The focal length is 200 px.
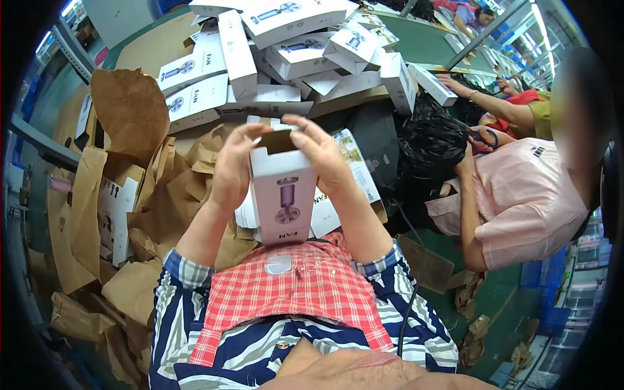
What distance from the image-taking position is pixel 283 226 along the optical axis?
0.372 m

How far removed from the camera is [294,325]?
0.629 ft

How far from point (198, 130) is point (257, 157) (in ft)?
1.188

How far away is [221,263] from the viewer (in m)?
0.432

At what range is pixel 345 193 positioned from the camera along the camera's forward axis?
0.963 feet

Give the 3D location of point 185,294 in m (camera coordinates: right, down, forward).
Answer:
(-0.195, 0.156, 0.235)

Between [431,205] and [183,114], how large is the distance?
2.454ft

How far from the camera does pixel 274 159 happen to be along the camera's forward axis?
10.24 inches

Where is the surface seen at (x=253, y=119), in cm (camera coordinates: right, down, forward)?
(-13.8, -17.3, 43.3)

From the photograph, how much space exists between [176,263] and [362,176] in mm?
427

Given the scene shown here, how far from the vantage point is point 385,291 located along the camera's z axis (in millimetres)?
268

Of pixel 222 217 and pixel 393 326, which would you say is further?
pixel 222 217

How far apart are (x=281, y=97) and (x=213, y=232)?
331 millimetres

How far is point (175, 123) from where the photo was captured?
0.411 metres

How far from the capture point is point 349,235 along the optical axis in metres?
0.342

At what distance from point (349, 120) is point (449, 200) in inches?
15.48

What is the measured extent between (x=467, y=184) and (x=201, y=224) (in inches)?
22.71

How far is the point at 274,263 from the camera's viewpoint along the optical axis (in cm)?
31.1

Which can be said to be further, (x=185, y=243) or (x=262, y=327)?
(x=185, y=243)

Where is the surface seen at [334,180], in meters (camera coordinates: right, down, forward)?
(0.032, -0.019, 0.285)

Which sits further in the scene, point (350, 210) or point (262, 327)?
point (350, 210)
